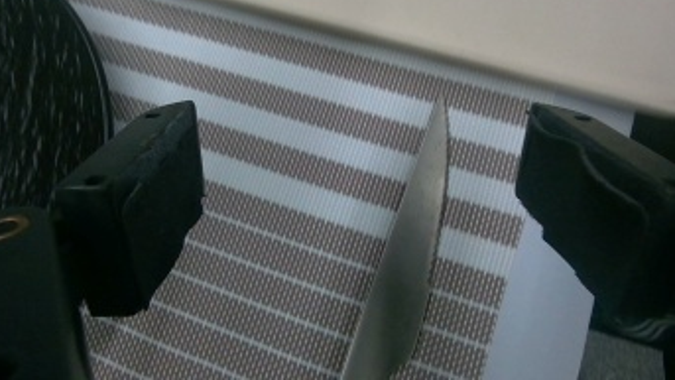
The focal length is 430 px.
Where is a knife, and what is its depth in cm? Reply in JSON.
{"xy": [390, 325], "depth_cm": 15.2}
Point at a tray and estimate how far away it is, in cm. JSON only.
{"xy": [583, 0], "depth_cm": 17.4}
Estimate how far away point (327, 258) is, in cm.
16.2
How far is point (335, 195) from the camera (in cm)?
16.7
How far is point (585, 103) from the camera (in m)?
0.167
